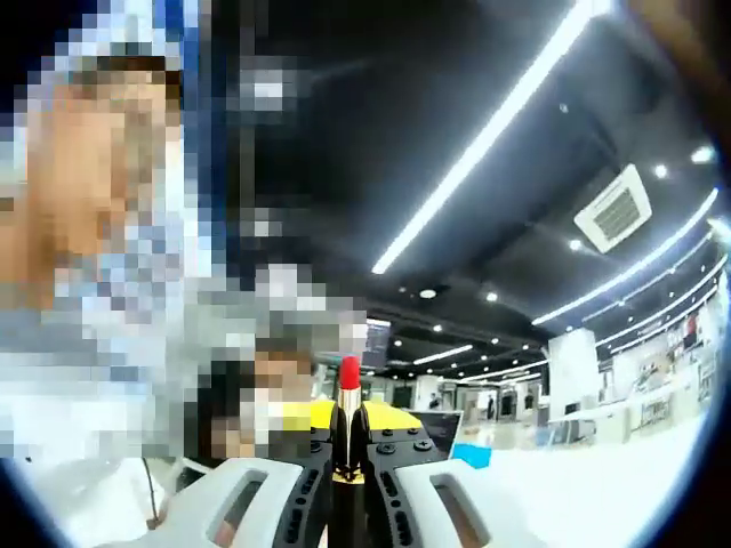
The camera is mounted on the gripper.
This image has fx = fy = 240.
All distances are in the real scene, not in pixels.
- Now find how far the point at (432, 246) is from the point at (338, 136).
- around 5.4 feet
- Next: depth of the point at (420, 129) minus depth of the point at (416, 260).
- around -4.6 feet
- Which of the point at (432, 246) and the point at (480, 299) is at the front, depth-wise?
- the point at (432, 246)
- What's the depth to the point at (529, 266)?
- around 8.8 feet
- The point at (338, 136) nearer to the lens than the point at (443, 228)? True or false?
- true
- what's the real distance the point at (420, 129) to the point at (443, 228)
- around 3.9 feet
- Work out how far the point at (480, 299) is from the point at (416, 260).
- around 4.6 feet
